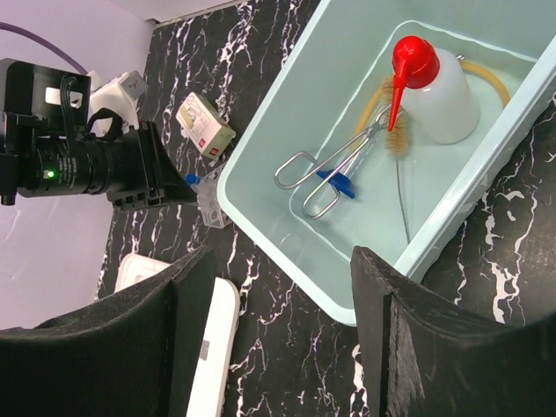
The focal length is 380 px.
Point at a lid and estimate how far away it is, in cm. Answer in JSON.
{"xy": [415, 56], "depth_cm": 29.1}
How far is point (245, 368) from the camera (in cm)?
51.3
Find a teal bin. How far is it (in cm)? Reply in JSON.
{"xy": [515, 33], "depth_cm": 32.3}
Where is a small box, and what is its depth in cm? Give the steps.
Position in the image: (210, 135)
Edge pixels: (190, 138), (218, 112)
Size in the image = sqrt((218 - 190)^2 + (138 - 112)^2) = 38 px
Actual size: about 6.0 cm
Depth = focal length * actual size / size in the image = 380 * 6.0 / 38 = 60.0 cm
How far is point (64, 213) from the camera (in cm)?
74.9
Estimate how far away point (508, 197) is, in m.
0.371
